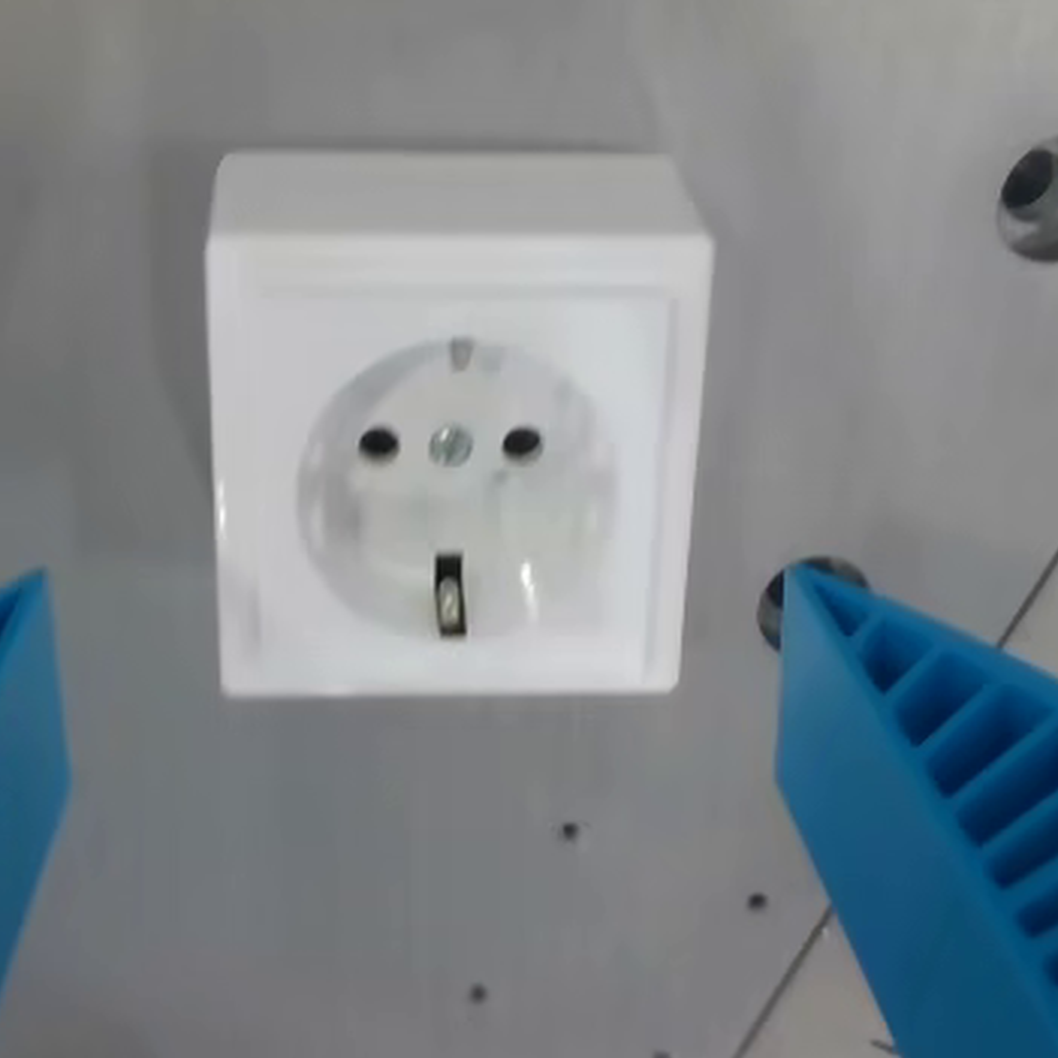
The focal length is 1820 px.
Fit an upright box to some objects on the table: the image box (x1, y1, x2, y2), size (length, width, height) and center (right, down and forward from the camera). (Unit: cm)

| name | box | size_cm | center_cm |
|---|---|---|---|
| white power socket | [208, 154, 711, 696] | [6.2, 6.0, 5.1] | [-1.1, -1.7, 25.0] |

